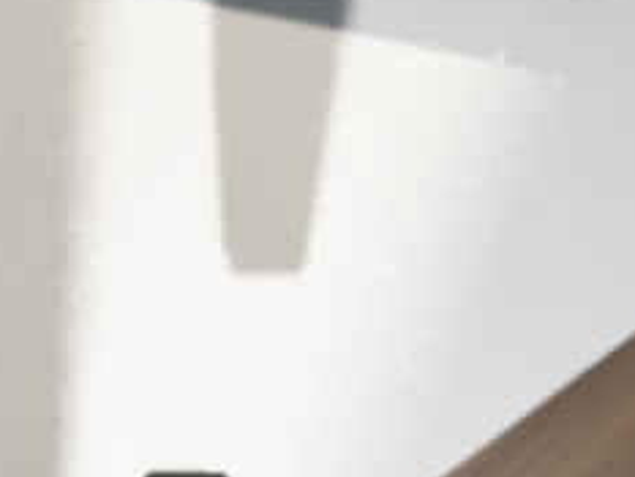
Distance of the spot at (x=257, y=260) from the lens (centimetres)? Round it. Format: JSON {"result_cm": 10}
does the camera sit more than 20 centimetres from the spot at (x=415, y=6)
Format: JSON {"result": false}
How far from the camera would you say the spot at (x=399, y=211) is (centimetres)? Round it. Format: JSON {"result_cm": 10}
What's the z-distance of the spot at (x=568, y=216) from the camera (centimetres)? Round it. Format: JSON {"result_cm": 10}
